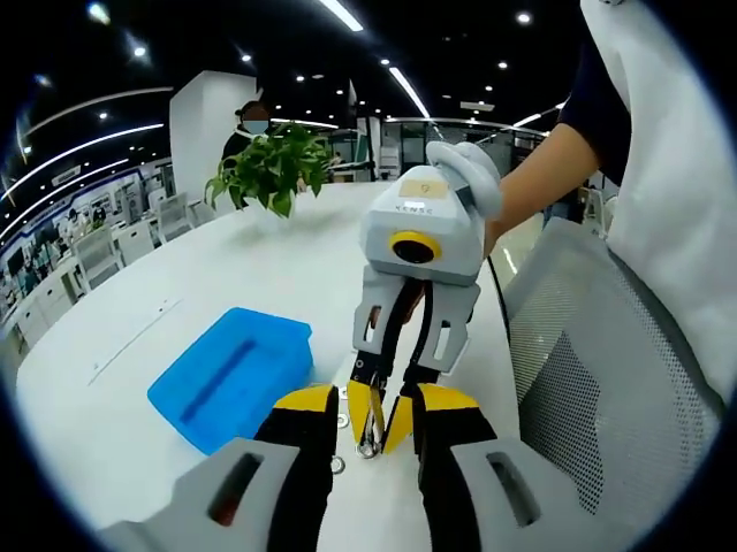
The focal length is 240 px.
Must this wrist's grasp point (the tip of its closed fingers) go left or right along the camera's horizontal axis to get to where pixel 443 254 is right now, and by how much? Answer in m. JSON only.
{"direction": "right", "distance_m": 0.035}

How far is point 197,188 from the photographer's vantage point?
2459 mm

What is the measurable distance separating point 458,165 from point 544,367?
0.863 ft

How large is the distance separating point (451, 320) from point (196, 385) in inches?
10.68

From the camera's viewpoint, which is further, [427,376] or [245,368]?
[245,368]

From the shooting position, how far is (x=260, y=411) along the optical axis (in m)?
0.166

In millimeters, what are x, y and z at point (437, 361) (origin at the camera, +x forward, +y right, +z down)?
(145, 41, 54)

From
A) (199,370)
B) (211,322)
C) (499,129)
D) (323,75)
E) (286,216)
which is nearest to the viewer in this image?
(199,370)

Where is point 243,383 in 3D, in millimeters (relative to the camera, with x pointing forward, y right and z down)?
(227, -146, 119)

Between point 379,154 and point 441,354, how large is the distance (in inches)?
238.27

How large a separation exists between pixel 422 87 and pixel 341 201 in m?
4.736

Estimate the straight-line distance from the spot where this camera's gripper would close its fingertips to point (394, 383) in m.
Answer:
0.133

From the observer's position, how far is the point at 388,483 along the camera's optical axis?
0.140 metres

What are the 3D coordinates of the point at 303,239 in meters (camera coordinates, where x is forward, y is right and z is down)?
(0.642, -0.191, -0.104)

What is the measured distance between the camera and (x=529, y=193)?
7.54 inches

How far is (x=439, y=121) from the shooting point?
15.967ft

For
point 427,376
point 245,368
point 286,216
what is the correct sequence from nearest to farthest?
point 427,376 → point 245,368 → point 286,216

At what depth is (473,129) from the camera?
15.758 feet

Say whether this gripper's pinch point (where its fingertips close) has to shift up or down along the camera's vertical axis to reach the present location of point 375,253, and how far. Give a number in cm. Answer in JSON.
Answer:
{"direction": "up", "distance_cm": 7.3}

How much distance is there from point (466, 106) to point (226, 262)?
6252mm

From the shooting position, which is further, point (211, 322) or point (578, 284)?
point (211, 322)

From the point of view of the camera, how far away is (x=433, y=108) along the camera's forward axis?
469.3 cm

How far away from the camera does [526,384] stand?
0.782 ft

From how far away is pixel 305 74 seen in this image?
2.926 meters

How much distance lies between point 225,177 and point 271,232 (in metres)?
0.239

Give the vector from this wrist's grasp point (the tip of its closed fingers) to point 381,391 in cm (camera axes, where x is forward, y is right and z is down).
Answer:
(4.4, 0.3, 2.3)

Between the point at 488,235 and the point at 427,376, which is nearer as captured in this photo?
the point at 427,376
